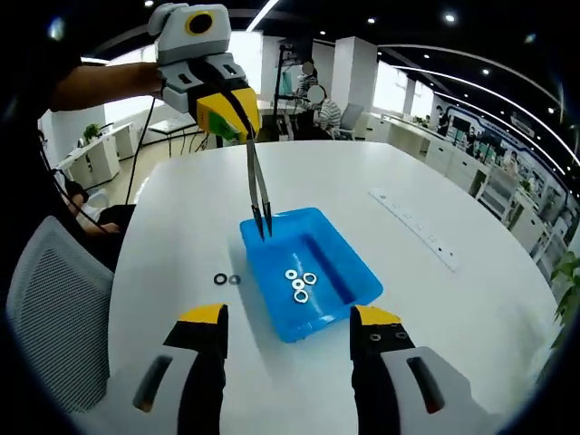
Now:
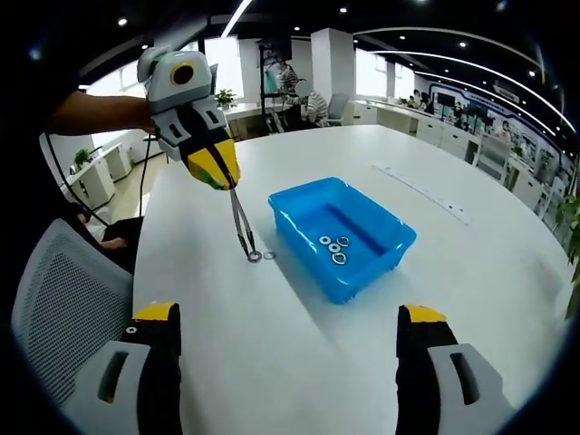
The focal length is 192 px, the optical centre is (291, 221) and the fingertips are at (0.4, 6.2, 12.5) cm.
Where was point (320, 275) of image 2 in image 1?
[273, 314]
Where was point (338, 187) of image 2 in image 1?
[317, 218]
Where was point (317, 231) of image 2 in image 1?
[285, 263]
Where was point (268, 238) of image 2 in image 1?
[237, 261]
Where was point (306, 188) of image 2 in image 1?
[283, 216]
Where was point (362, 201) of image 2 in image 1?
[337, 240]
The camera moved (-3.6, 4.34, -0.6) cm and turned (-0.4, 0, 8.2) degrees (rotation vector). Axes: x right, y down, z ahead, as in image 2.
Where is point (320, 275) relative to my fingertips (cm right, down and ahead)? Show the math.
In image 1: (273, 314)
Lens distortion: too large to triangulate
Depth by eye ≈ 19.5 cm
Right of the camera ≈ 3.1 cm
Down from the camera ≈ 5.7 cm
Offset = (right, down, depth) - fingertips = (3.1, 5.7, 19.5) - (0.4, 6.2, 12.5) = (2.7, -0.5, 7.0) cm
Is that point where the fingertips would close? no
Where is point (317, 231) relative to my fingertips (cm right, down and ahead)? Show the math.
In image 1: (285, 263)
Lens distortion: small
With the camera's turn undone = (285, 263) rotated by (0.4, 0, -8.2) degrees = (291, 262)
Shift in y = 262 - 231 = 31 px
Pixels from centre = 262 - 221 = 41 px
Depth = (focal length × move down - pixels from centre × move ahead) / shift = (192 × 4.34 - 41 × (-0.6)) / 31 = (833.28 - (-24.6)) / 31 = 857.88 / 31 = 27.7 cm
Right of the camera ≈ 3.9 cm
Down from the camera ≈ 1.4 cm
Offset = (right, down, depth) - fingertips = (3.9, 1.4, 27.7) - (0.4, 6.2, 12.5) = (3.5, -4.8, 15.2) cm
Is that point where the fingertips would close? no
